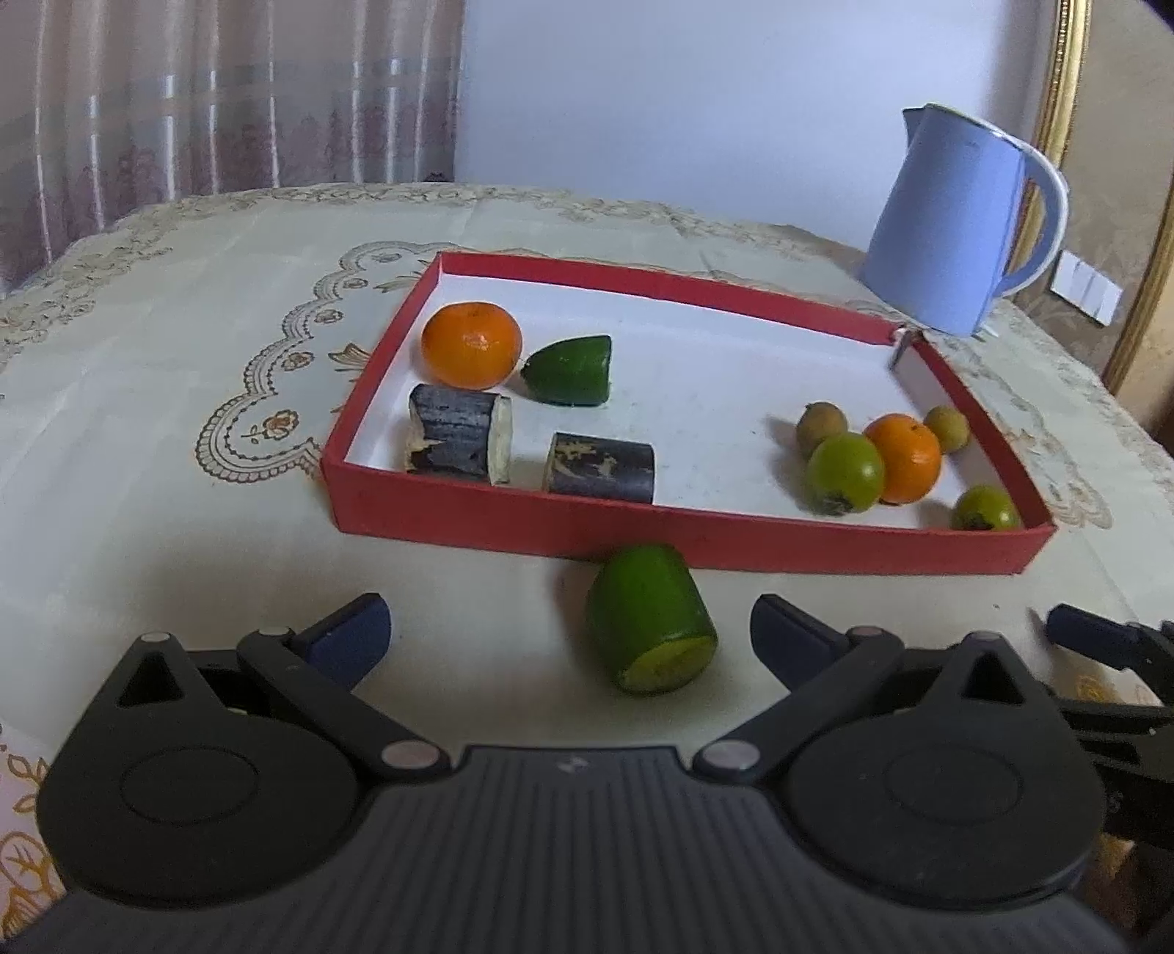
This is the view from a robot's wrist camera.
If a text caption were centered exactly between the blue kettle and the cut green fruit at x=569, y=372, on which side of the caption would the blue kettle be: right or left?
right
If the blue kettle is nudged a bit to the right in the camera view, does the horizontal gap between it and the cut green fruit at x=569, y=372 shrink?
no
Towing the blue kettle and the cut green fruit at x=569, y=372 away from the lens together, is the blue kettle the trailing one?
no
